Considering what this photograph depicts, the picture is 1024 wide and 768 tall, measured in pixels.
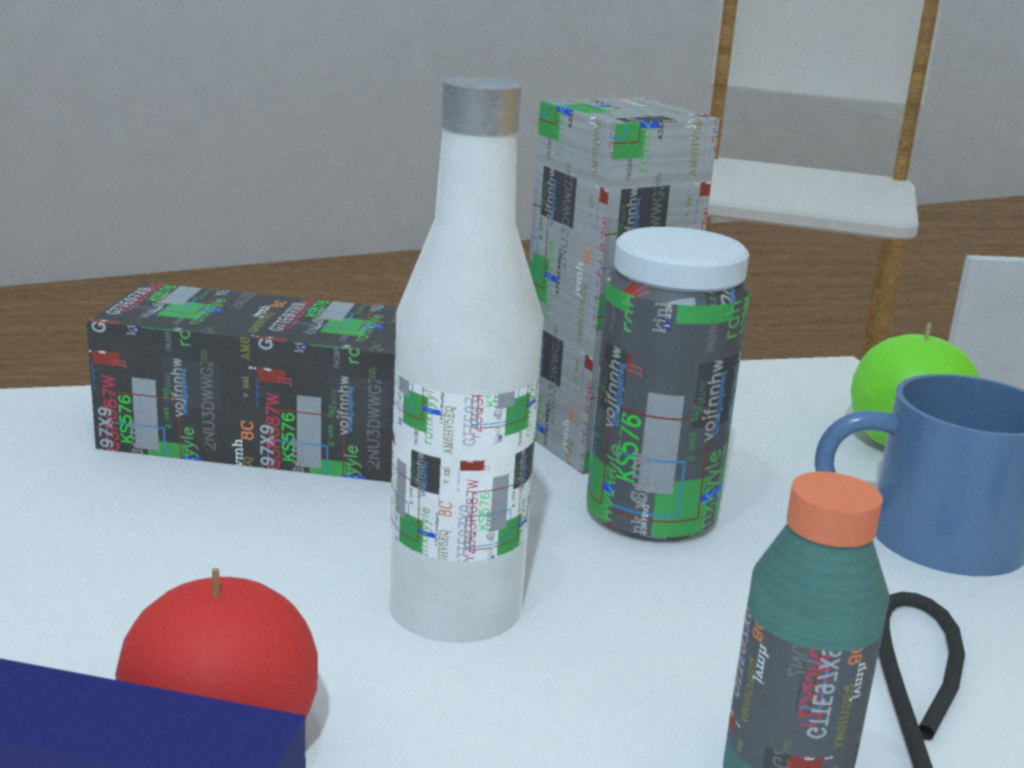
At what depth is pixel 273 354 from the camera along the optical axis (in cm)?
64.0

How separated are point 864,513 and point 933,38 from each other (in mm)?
2200

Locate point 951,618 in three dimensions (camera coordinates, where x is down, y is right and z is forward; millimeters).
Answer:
(106, 199, 554)

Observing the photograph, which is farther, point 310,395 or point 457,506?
point 310,395

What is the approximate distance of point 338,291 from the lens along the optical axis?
3.050 metres

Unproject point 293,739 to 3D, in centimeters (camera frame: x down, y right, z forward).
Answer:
(10.9, -6.7, 37.5)

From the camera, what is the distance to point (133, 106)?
115.30 inches

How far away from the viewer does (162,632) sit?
1.361ft

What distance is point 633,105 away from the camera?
66.5 cm

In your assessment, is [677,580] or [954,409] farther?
[954,409]

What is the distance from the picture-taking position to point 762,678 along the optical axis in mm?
425

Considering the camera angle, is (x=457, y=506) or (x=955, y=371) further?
(x=955, y=371)

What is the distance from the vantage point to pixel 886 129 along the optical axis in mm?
4161

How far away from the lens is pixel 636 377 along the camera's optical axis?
58.3 cm

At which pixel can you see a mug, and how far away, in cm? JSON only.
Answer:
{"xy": [947, 472], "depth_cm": 59.0}

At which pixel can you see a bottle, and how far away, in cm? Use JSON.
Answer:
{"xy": [811, 632], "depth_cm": 40.8}

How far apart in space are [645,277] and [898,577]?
19.4cm

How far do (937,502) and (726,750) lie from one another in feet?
0.679

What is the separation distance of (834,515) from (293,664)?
19.0cm
